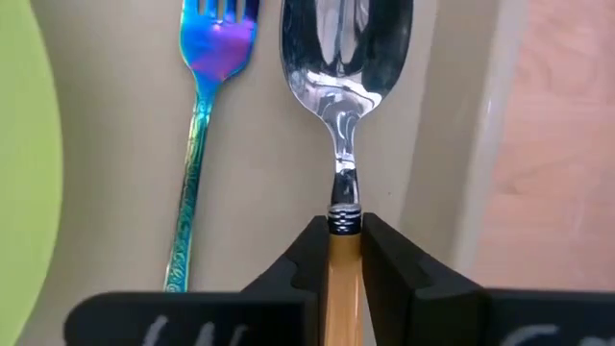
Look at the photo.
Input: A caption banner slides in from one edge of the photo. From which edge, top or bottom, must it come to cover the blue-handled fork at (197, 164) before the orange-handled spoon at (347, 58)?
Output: bottom
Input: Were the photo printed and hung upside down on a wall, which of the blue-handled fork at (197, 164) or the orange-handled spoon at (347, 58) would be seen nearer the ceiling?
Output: the blue-handled fork
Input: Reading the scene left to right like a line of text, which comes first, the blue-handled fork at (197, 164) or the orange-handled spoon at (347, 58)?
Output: the blue-handled fork
